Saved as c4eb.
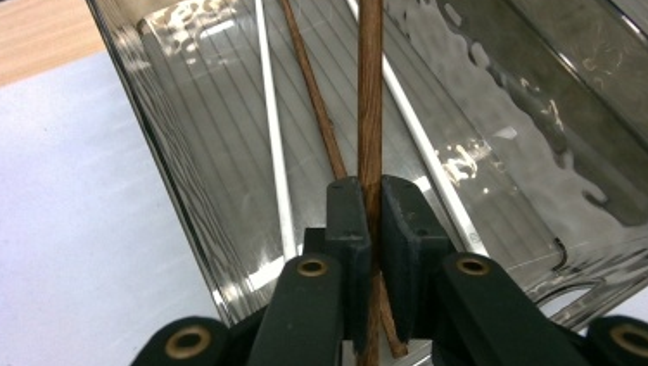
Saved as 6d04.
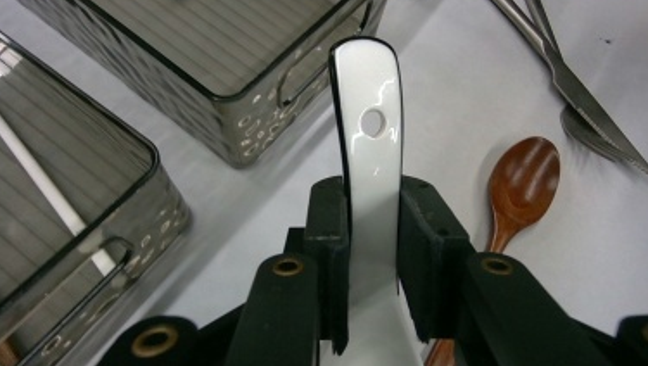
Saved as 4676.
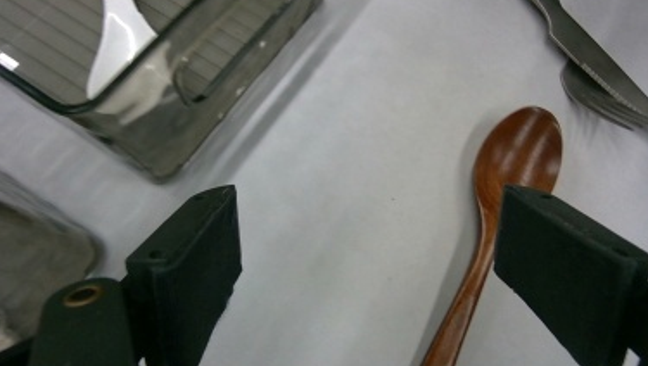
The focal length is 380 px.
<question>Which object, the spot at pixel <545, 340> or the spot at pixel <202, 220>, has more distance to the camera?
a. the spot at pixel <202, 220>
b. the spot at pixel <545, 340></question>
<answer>b</answer>
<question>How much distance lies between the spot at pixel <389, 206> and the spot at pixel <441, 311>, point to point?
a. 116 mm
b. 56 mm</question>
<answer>b</answer>
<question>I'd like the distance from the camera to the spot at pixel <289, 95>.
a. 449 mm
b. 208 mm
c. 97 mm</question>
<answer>b</answer>
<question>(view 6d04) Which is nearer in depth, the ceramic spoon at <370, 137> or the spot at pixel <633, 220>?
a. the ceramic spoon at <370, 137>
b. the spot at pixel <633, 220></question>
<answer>a</answer>
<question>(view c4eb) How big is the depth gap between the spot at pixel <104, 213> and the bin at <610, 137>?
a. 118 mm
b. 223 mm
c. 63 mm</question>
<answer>c</answer>
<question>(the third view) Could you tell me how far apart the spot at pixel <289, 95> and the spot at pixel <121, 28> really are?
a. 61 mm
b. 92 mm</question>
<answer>b</answer>
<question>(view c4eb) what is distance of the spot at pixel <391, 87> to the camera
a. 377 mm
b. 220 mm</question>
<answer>b</answer>
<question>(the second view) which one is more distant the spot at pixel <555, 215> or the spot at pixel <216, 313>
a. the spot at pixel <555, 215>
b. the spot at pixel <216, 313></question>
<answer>a</answer>
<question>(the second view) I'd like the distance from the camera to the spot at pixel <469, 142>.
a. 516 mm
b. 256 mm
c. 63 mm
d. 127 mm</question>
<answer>b</answer>
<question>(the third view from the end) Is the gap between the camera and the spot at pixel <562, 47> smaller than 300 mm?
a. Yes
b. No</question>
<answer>a</answer>
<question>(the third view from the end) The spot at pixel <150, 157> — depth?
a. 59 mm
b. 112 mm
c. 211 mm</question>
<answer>c</answer>
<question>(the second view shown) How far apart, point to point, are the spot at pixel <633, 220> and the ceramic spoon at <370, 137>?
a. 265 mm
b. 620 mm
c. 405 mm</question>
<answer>a</answer>
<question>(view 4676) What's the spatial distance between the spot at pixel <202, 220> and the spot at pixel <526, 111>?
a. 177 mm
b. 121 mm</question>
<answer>a</answer>
